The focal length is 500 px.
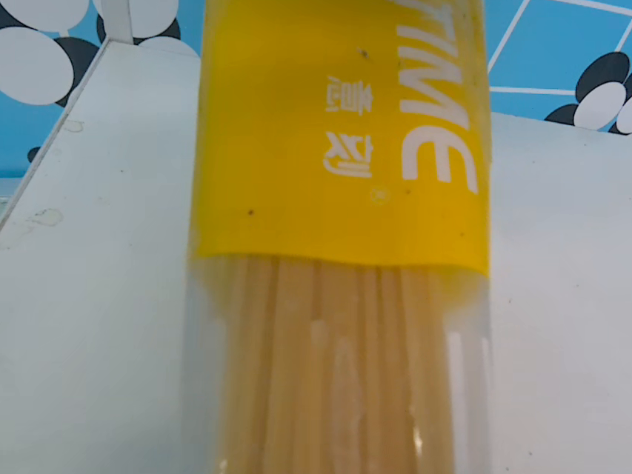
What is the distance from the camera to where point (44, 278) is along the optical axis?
0.15m

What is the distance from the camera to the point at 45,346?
0.438 feet

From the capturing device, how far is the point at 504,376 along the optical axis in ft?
0.49

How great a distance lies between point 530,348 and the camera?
0.16 m

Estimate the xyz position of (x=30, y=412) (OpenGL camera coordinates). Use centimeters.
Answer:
(-6.9, -4.0, -12.2)

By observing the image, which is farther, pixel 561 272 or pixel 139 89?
pixel 139 89

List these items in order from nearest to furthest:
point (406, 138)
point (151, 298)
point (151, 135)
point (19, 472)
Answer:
point (406, 138)
point (19, 472)
point (151, 298)
point (151, 135)

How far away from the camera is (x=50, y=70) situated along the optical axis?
36.4 centimetres

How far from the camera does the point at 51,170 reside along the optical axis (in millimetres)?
175

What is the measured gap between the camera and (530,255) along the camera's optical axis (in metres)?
0.19

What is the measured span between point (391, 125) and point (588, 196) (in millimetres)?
169

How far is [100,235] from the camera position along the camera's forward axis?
16.0cm

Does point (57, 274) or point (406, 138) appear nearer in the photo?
point (406, 138)

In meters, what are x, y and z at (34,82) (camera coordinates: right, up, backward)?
(-0.204, 0.105, -0.368)

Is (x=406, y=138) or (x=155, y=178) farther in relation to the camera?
(x=155, y=178)

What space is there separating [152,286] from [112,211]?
34 mm

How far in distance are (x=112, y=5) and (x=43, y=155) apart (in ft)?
0.27

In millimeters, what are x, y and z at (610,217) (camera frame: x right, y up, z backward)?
(127, 8, -211)

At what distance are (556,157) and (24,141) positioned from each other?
1.246 ft

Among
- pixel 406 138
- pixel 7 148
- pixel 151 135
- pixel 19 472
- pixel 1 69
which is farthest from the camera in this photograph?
pixel 7 148

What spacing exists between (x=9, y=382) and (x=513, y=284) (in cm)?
15.7

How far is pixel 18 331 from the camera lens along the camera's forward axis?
13.5cm

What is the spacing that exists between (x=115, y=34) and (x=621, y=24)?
437 mm
